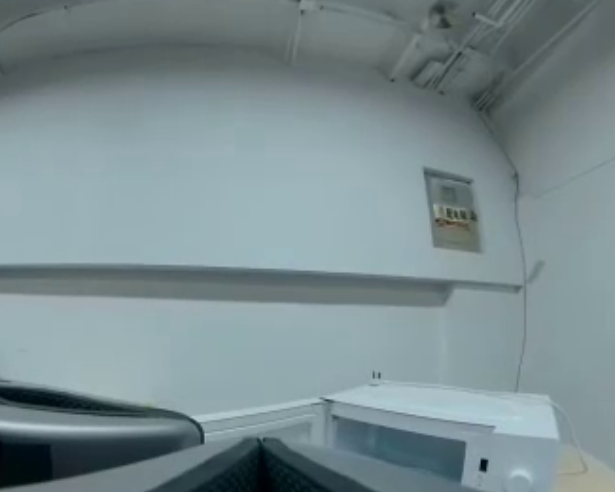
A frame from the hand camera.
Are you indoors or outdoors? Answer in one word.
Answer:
Indoors
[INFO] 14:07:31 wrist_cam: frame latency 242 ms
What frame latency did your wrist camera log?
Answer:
The logged frame latency was 242 ms.
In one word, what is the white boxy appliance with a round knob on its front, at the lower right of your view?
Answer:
Microwave
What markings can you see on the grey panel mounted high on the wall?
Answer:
It has a pale label with dark characters and some red and orange markings.
How far off is the microwave seen at [443, 426] from whoever took this picture, in cm? Tell me briefly.
Answer:
40 cm, roughly.
